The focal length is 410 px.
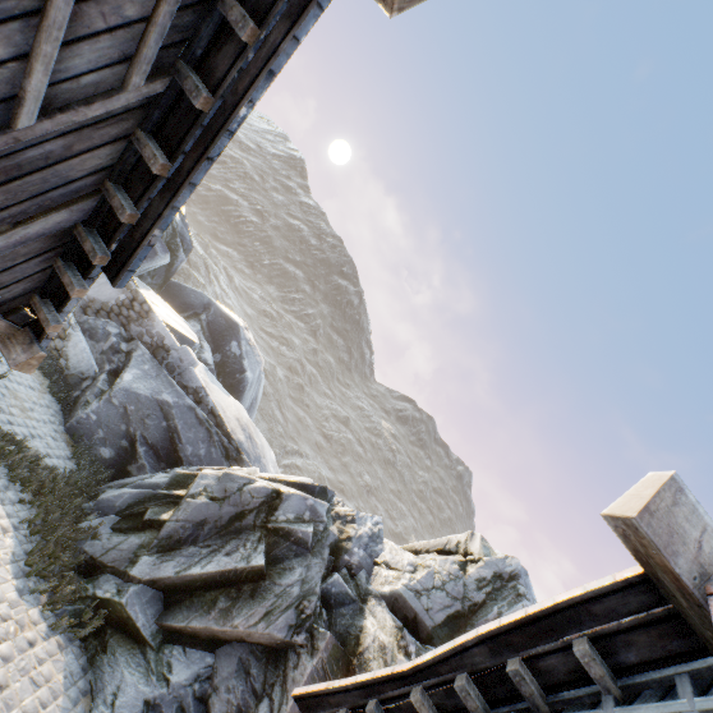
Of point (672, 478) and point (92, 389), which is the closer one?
point (672, 478)

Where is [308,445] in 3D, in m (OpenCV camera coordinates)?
(-5.90, 11.26, 52.07)

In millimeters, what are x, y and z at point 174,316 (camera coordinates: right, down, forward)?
(-8092, -1792, 18733)

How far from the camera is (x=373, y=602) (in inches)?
326

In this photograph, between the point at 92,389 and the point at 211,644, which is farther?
the point at 92,389

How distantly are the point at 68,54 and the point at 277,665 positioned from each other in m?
8.81

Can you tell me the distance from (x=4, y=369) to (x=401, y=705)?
35.3 ft

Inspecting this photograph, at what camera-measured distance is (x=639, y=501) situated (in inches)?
76.9

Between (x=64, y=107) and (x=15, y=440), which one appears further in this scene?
(x=15, y=440)

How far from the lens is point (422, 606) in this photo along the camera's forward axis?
26.3 ft

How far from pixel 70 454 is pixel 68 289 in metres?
8.81

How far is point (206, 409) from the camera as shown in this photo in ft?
43.0

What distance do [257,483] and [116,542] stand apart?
2791 millimetres

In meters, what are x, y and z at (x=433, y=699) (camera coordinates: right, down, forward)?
(0.53, 2.32, 2.75)

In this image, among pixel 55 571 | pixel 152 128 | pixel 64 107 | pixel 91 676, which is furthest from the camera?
pixel 55 571

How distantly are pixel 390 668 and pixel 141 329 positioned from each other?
42.5ft

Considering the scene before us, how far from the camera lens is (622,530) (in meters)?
1.99

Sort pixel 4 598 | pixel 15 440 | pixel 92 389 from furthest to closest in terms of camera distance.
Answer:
1. pixel 92 389
2. pixel 15 440
3. pixel 4 598

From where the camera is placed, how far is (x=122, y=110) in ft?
7.90

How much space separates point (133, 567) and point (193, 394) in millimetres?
6213

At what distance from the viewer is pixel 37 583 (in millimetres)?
6699

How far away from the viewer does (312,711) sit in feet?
11.0

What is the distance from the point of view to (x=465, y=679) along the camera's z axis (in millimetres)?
2548
